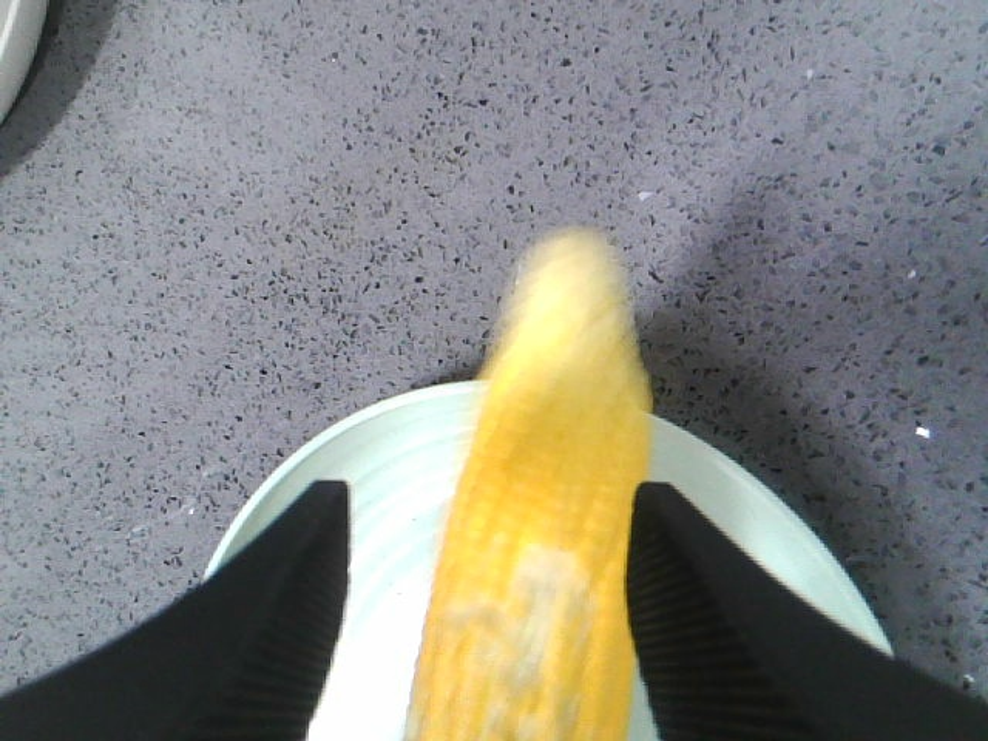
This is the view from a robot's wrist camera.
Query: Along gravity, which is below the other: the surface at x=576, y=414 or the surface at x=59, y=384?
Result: the surface at x=59, y=384
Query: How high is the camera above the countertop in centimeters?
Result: 21 centimeters
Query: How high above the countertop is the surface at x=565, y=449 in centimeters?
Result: 5 centimeters
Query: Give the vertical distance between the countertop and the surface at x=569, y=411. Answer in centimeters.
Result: 5 centimeters
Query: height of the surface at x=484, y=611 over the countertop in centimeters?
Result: 5 centimeters
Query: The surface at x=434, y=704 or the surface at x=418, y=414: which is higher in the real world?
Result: the surface at x=434, y=704
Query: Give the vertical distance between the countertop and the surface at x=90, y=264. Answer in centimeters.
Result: 0 centimeters
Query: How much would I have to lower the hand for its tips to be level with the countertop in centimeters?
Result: 9 centimeters
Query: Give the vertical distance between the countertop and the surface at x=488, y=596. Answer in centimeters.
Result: 5 centimeters
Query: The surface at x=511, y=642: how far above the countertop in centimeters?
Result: 5 centimeters
